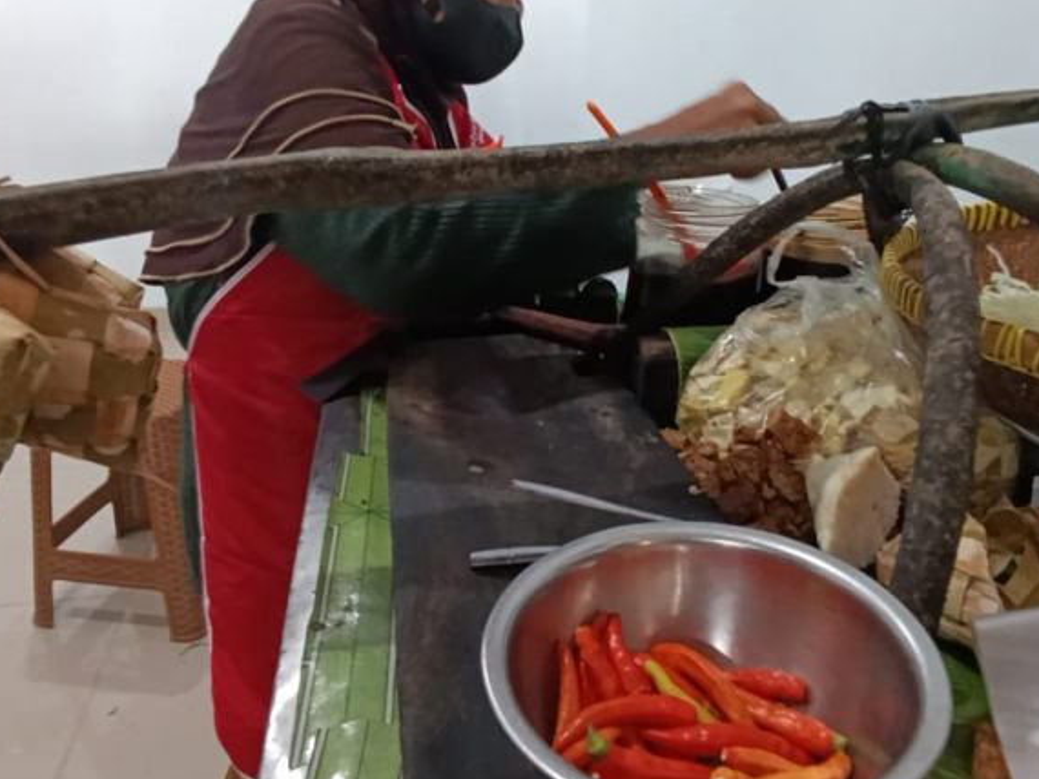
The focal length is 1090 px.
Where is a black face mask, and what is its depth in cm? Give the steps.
Location: (465, 33)
Edge pixels: (411, 8), (516, 55)
Size in pixels = sqrt((516 - 411)**2 + (55 - 8)**2) = 115 px
Actual size ~ 11.6 cm
Depth = focal length * actual size / size in pixels = 1090 * 11.6 / 115 = 109.9 cm
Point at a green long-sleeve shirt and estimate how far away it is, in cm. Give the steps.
Location: (447, 250)
Edge pixels: (166, 287), (633, 232)
Size in pixels = sqrt((633 - 166)**2 + (287 - 232)**2) = 470 px
Actual size ~ 40.2 cm
Depth = focal length * actual size / size in pixels = 1090 * 40.2 / 470 = 93.2 cm
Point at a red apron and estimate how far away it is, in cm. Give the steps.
Location: (268, 449)
Edge pixels: (236, 767), (383, 61)
Size in pixels = sqrt((383 - 236)**2 + (767 - 61)**2) = 721 px
Actual size ~ 69.4 cm
Depth = focal length * actual size / size in pixels = 1090 * 69.4 / 721 = 104.9 cm
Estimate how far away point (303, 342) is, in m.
1.031
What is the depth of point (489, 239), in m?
0.922
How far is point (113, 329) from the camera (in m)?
0.646
